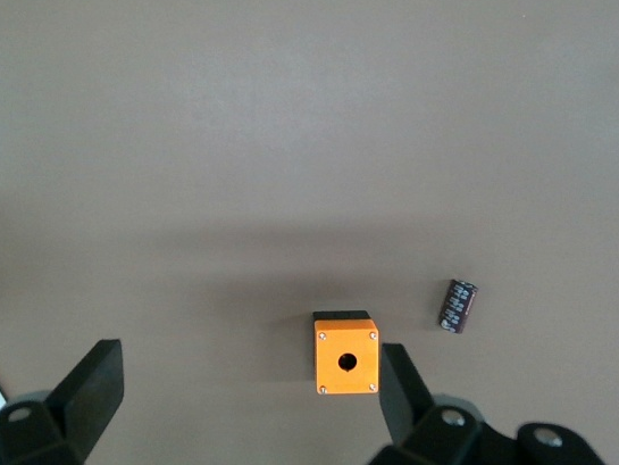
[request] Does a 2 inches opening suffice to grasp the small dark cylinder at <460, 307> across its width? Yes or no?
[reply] yes
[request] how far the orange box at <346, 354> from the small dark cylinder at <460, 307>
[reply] 6 inches
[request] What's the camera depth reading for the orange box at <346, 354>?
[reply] 21 inches
